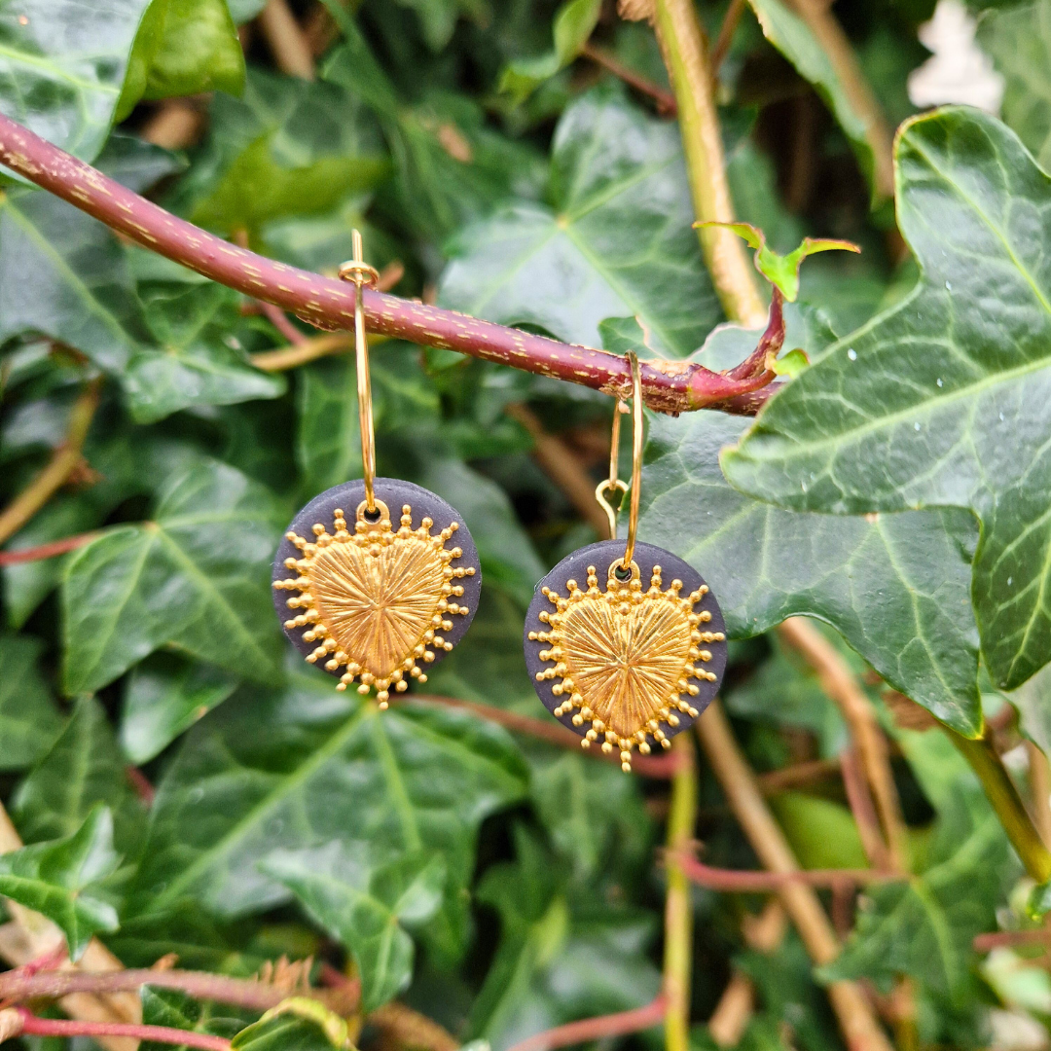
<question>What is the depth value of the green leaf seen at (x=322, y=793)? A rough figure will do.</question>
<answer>around 15 centimeters</answer>
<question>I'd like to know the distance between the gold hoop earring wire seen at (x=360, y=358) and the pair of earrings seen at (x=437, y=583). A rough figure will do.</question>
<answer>around 2 centimeters</answer>
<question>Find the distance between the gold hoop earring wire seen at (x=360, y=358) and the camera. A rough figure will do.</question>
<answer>around 12 centimeters</answer>
